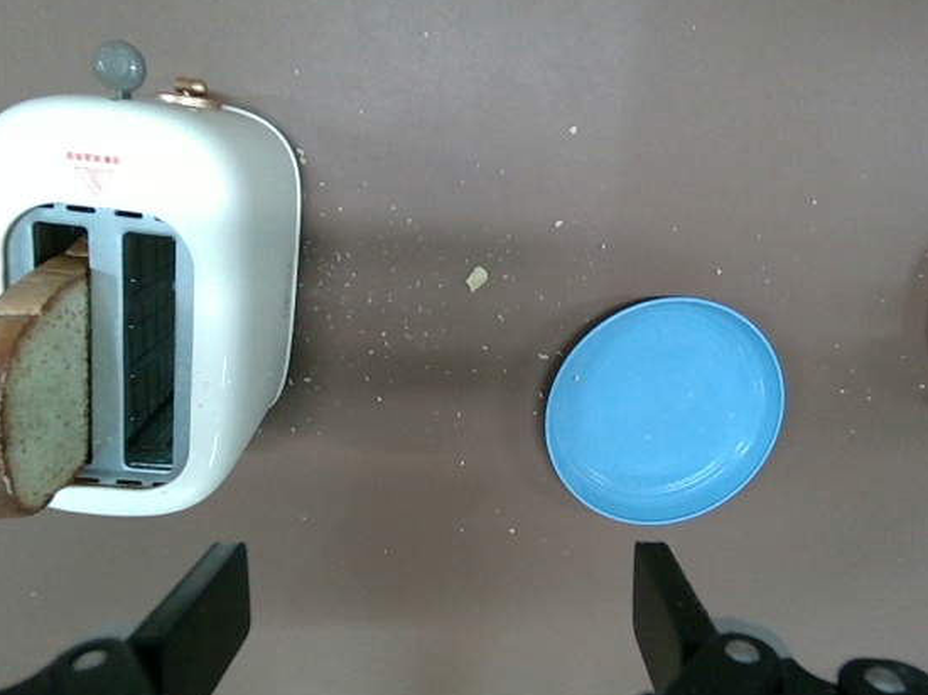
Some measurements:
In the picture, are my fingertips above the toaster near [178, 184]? No.
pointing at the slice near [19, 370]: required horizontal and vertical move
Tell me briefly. Correction is 0.183 metres to the left and 0.028 metres up.
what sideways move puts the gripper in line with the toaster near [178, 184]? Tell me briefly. Estimate: 0.137 metres to the left.
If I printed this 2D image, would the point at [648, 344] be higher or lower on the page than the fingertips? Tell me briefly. In the 2D image, the point at [648, 344] appears higher than the fingertips.
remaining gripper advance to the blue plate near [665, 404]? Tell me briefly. Looks like 0.374 metres.
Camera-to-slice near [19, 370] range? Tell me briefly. Approximately 0.269 metres.
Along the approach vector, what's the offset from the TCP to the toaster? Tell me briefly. Approximately 0.157 metres.
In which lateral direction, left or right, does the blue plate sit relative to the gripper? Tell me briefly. Pretty sure it's right.
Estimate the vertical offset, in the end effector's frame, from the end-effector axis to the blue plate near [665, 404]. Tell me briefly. It's 0.049 metres down in the gripper's frame.
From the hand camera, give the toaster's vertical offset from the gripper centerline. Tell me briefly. Go 0.109 metres up.
